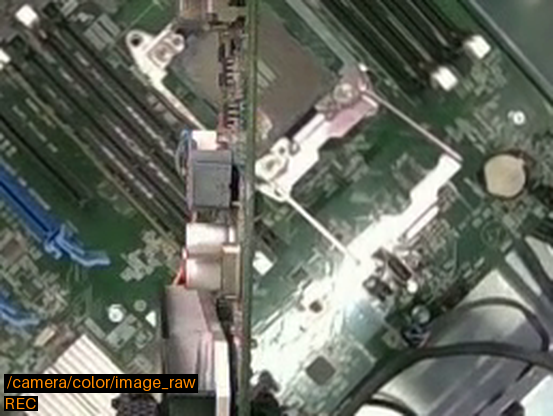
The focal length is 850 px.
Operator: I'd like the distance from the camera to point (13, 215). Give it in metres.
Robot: 0.370
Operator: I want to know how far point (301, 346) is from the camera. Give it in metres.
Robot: 0.398
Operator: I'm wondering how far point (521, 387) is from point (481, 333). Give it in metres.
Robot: 0.077
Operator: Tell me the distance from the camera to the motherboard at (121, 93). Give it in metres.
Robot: 0.370
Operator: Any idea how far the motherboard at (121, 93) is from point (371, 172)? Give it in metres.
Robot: 0.120
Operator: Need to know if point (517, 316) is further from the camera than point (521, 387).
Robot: Yes.
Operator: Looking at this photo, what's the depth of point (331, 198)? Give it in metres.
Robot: 0.393
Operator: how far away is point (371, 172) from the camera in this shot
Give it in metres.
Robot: 0.396
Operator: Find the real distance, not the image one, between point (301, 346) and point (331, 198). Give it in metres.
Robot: 0.070
